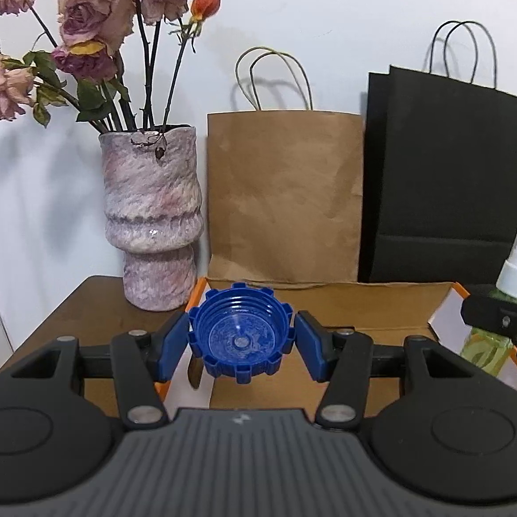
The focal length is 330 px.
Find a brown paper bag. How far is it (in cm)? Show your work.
Position in the image: (285, 174)
Opposite edges: (207, 164), (361, 166)
Size in pixels = sqrt((361 - 207)**2 + (166 - 164)**2) = 154 px
Actual size ~ 20.8 cm
Depth = focal length * actual size / size in pixels = 330 * 20.8 / 154 = 44.6 cm
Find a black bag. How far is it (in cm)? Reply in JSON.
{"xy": [452, 154], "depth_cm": 33.4}
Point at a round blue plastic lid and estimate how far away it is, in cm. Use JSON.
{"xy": [241, 333], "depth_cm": 15.5}
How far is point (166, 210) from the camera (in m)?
0.386
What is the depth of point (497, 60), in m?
0.362
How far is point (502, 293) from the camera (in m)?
0.144
